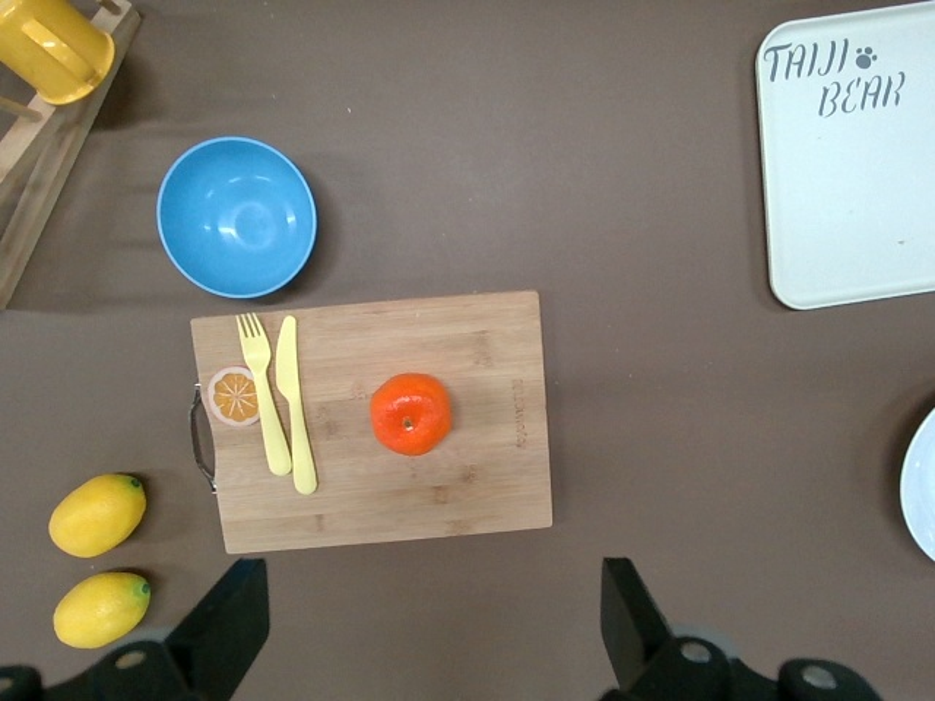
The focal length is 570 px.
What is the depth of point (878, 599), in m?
0.604
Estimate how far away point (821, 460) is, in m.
0.581
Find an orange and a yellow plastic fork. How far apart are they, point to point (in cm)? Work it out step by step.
Orange: pixel (411, 409), depth ≈ 49.2 cm
Yellow plastic fork: pixel (254, 343), depth ≈ 53.0 cm
Offset across the image ≈ 16.2 cm
Depth offset = 53.0 - 49.2 = 3.8 cm
Straight-line distance = √(offset across the image² + depth offset²) = √(16.2² + 3.8²) = 16.6 cm
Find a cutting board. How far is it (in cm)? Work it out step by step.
Location: (482, 482)
Edge pixels: (212, 435), (546, 408)
Size in pixels = √((546 - 212)² + (435 - 408)²) = 335 px
Real size ≈ 32.4 cm
Distance = focal length × real size / size in pixels = 570 × 32.4 / 335 = 55.1 cm
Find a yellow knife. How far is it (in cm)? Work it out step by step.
Location: (287, 346)
Edge pixels: (282, 324), (304, 493)
Size in pixels = √((304 - 282)² + (493 - 324)²) = 170 px
Real size ≈ 16.6 cm
Distance = focal length × real size / size in pixels = 570 × 16.6 / 170 = 55.7 cm
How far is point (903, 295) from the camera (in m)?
0.561
